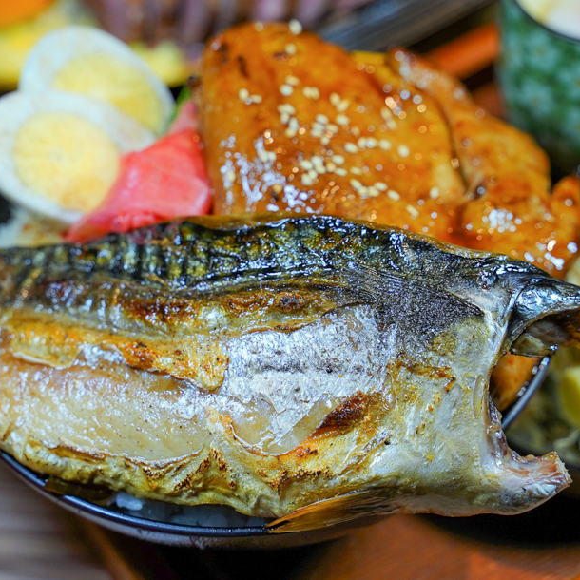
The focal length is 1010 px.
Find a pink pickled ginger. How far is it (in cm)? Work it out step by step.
Pixel: (154, 183)
Endpoints: (68, 241), (200, 145)
Span in the image = sqrt((200 - 68)^2 + (241 - 145)^2) = 163 px
Actual span: about 4.9 cm
Distance = focal length * actual span / span in the image = 1010 * 4.9 / 163 = 30.4 cm
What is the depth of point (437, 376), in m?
0.219
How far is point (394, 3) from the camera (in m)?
0.429
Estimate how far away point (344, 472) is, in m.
0.220
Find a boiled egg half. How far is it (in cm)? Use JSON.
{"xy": [55, 149], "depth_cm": 32.1}
